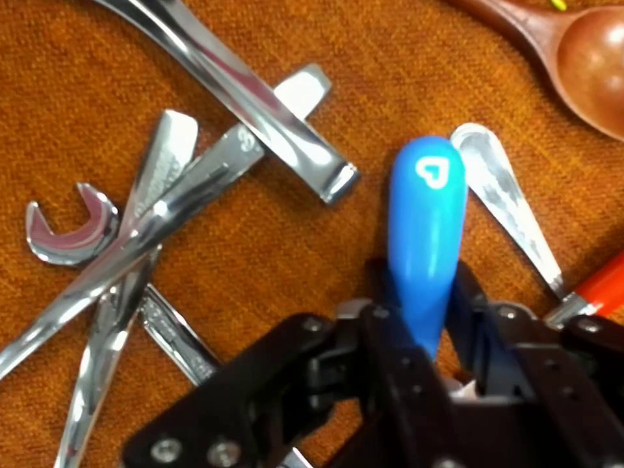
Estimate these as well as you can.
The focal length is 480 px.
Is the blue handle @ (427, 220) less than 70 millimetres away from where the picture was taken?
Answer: No
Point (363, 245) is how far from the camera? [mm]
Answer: Seen from the camera, point (363, 245) lies at a depth of 172 millimetres.
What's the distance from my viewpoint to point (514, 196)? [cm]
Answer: The range from the camera to point (514, 196) is 17.4 centimetres.
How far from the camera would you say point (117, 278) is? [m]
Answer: The depth of point (117, 278) is 0.156 metres.
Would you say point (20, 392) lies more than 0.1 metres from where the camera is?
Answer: Yes
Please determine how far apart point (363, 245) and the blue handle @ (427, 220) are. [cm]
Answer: A straight line from point (363, 245) to the blue handle @ (427, 220) would be 3.6 centimetres long.
